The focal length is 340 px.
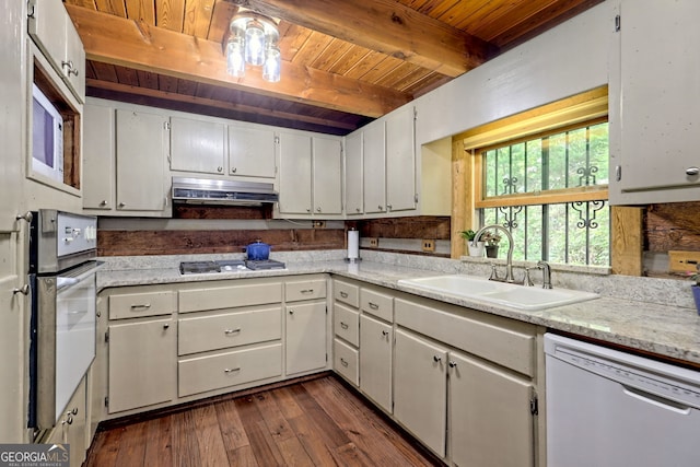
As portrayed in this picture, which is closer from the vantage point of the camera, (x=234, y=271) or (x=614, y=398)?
(x=614, y=398)

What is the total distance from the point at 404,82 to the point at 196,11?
1.59 meters

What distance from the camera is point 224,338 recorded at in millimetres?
2414

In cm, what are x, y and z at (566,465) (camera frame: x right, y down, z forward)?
(75, 81, 117)

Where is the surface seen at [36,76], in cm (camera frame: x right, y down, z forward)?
(-117, -59, 126)

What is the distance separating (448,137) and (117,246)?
264cm

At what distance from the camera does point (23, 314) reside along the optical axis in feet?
3.43

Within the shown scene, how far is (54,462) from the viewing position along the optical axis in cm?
120

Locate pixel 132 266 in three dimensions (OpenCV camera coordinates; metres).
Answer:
(-1.73, 0.26, 2.69)

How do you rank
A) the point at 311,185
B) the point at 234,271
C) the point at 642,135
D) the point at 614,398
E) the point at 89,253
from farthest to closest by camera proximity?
the point at 311,185 → the point at 234,271 → the point at 89,253 → the point at 642,135 → the point at 614,398

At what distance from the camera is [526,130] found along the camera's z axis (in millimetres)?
2043

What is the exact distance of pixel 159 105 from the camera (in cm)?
288

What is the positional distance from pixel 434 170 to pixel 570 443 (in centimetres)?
177

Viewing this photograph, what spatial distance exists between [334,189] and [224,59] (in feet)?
4.82

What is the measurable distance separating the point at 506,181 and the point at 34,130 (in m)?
2.43

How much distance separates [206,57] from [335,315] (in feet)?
6.70

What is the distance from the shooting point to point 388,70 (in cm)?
257

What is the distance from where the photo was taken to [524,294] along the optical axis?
1852 mm

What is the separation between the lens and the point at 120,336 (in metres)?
2.12

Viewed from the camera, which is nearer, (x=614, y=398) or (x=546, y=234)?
(x=614, y=398)

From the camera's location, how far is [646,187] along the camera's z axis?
128cm

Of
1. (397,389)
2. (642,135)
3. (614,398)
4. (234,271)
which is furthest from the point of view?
(234,271)

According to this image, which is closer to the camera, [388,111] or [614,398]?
[614,398]
